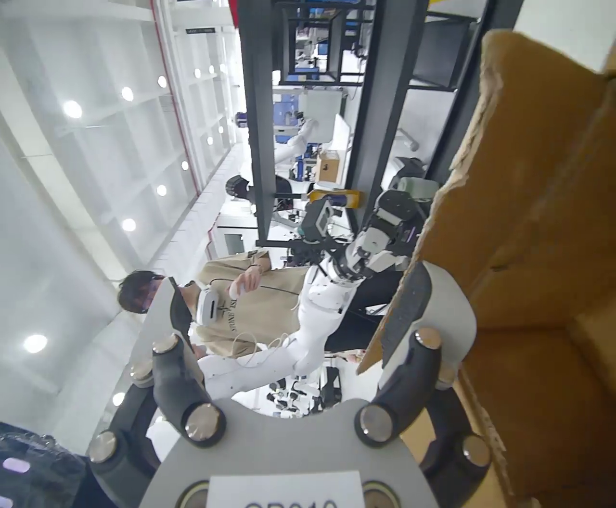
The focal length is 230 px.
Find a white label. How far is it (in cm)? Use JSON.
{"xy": [319, 489], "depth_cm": 4.7}
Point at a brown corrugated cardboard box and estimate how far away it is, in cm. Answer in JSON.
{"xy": [548, 413], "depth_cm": 17.9}
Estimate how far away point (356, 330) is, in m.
1.00
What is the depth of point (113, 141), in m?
3.45
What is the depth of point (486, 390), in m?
0.20
